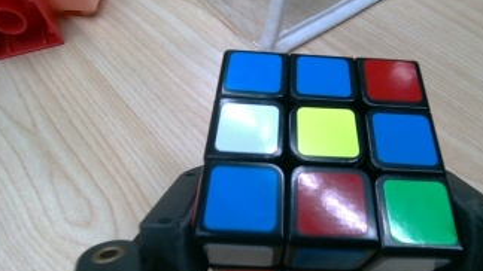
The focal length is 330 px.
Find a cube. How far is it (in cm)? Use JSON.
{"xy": [327, 163], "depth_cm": 6.8}
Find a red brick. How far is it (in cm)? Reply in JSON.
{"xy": [14, 21], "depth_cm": 15.4}
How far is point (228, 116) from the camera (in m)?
0.072
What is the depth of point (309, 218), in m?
0.062
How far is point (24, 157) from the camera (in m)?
0.133
